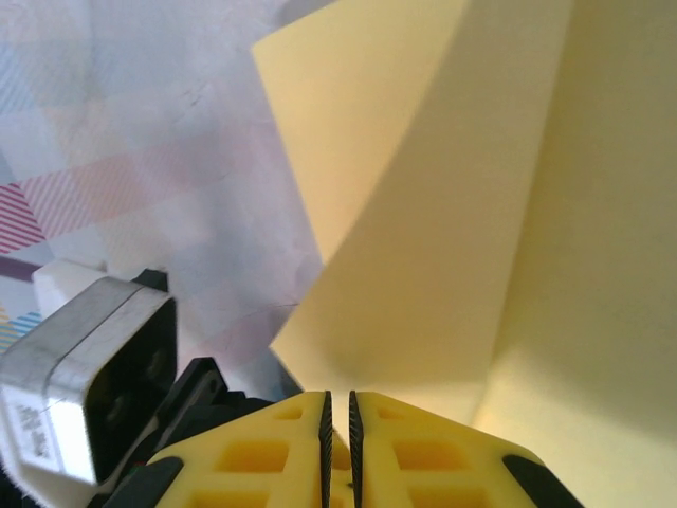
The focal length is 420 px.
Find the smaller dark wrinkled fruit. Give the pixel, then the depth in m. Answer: Not visible.
At which pixel can you see the creased paper, and how far away, in m? Answer: <456, 233>, 0.091 meters
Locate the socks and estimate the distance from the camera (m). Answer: No socks visible.
